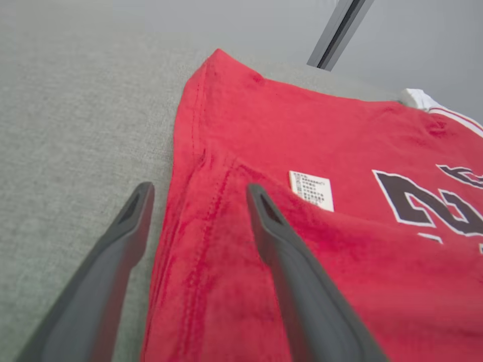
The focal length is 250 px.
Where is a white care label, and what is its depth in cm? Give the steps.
Location: (311, 186)
Endpoints: (290, 186), (331, 195)
Span in the image = sqrt((331 - 290)^2 + (195 - 186)^2) = 42 px
Physical span: about 2.8 cm
Distance from the camera = focal length * physical span / span in the image = 250 * 2.8 / 42 = 16.7 cm
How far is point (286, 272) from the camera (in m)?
0.069
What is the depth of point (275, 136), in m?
0.190
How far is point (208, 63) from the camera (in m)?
0.234
